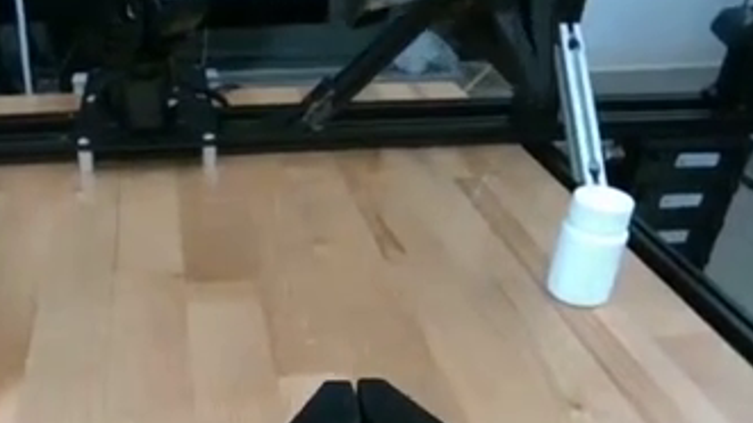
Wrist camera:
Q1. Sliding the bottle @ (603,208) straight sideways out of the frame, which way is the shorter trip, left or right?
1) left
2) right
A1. 2)

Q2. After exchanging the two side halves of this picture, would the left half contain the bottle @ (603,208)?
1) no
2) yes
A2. 2)

